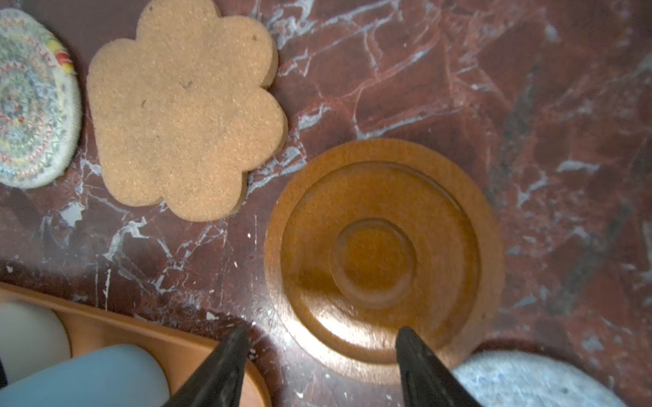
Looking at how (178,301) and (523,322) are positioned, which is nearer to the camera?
(523,322)

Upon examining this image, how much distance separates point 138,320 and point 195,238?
2.36 inches

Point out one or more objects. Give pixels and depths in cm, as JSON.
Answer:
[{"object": "brown disc coaster", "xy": [382, 253], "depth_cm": 11.3}]

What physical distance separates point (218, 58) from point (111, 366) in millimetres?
169

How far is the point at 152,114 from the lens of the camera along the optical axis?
0.130 meters

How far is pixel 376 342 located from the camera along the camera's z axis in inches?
4.53

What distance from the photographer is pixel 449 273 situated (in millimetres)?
105

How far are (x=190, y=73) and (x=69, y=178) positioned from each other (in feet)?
0.375

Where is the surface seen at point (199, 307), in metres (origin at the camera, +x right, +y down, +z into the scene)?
(-0.078, 0.060, 0.140)

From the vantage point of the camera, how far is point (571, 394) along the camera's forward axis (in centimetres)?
10.5

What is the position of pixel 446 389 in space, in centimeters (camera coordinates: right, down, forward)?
(3.2, 4.6, 6.3)

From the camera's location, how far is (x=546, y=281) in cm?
10.8

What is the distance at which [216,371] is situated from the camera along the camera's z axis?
0.223 ft

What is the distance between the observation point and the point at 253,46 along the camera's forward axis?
0.116 metres

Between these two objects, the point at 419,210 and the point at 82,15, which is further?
the point at 82,15

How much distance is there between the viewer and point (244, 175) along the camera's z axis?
0.124m

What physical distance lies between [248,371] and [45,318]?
0.151 meters

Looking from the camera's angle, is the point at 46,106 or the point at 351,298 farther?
the point at 46,106
